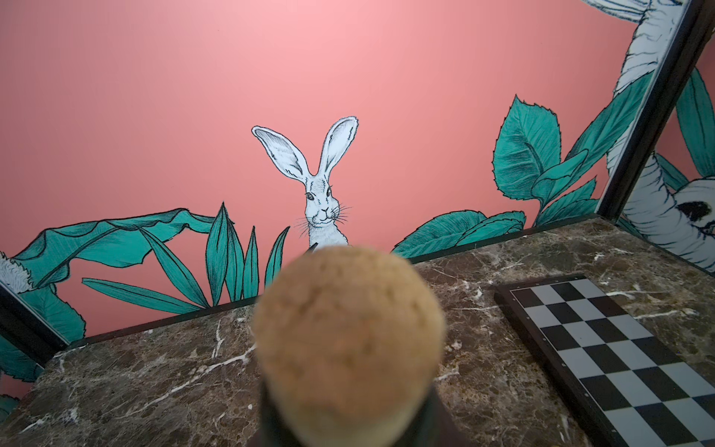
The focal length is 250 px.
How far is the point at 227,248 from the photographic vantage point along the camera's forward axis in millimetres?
458

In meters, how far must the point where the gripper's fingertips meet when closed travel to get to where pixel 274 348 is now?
0.050

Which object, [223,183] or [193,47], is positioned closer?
[193,47]

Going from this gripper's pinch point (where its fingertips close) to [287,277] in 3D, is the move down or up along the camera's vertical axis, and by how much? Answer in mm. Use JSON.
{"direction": "up", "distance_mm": 36}

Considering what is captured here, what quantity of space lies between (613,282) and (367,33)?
54.9cm

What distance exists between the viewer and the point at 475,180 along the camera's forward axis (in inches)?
19.99

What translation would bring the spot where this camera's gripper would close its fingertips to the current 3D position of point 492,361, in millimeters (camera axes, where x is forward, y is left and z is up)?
(-9, -49, 4)

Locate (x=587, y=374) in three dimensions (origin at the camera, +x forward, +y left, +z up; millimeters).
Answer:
(293, -277, -173)

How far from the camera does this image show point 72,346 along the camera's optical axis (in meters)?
0.451

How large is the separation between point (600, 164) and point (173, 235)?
2.876ft

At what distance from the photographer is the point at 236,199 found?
0.422 metres

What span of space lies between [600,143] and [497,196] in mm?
239

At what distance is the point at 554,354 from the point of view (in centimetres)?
31.5

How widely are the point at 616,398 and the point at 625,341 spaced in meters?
0.082

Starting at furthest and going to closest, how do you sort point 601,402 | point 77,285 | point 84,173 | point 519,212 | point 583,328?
point 519,212
point 77,285
point 84,173
point 583,328
point 601,402

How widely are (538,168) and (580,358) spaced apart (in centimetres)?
35.7

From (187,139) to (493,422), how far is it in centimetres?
52.7

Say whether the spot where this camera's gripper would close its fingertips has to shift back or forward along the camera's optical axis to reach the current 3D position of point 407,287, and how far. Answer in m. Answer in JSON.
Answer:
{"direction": "back", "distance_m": 0.036}

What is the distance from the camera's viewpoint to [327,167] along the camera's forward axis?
0.431m

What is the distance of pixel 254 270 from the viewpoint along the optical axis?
0.492m

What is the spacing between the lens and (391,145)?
438mm

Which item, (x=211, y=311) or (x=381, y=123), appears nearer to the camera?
(x=381, y=123)

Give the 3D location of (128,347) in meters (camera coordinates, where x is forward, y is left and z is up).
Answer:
(0.427, 0.381, -0.209)

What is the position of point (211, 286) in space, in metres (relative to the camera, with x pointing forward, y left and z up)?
(0.489, 0.273, -0.127)

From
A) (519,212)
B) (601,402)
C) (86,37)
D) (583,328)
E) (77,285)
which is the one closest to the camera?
(601,402)

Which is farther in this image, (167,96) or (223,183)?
(223,183)

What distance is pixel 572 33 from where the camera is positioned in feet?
1.360
